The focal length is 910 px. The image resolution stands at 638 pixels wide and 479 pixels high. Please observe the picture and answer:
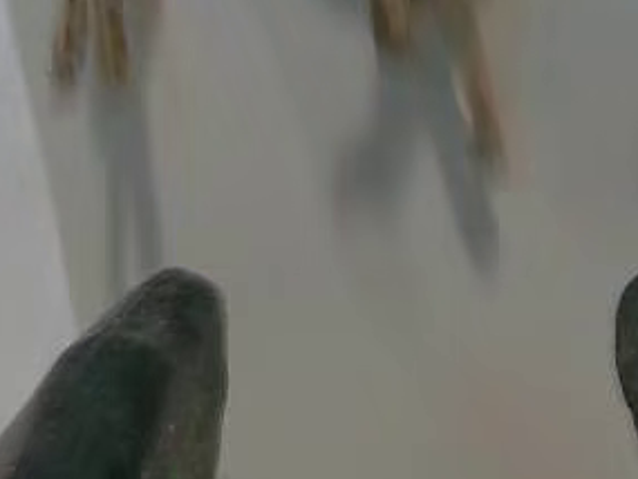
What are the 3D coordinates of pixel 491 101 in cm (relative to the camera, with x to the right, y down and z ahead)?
(2.6, -2.1, 14.1)

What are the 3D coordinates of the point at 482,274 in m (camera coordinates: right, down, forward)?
(0.027, 0.006, 0.149)

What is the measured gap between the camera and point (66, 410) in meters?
0.070

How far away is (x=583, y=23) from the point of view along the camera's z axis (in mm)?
129

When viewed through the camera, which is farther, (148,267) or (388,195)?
(148,267)

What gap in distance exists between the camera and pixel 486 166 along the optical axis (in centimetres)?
14.4

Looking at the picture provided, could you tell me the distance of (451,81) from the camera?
14.4 centimetres

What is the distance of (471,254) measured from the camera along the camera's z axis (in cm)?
15.0

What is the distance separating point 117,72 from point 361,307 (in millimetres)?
74

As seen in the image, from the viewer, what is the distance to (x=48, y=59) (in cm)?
21.1

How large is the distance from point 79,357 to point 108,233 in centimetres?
14.0

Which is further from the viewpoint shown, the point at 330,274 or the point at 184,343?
the point at 330,274

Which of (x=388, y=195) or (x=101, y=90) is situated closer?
(x=388, y=195)

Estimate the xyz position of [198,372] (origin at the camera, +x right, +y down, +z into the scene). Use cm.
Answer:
(-1.1, 1.2, 8.4)

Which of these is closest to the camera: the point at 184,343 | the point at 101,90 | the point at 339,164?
the point at 184,343

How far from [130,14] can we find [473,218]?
8.5 centimetres

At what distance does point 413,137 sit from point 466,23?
0.021m

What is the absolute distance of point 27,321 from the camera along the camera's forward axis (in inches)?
9.84

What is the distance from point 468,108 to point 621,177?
26mm

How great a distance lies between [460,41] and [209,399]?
7.6cm

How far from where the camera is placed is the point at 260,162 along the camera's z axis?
0.175m

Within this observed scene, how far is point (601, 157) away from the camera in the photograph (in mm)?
132

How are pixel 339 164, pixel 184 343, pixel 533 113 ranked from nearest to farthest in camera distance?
pixel 184 343, pixel 533 113, pixel 339 164
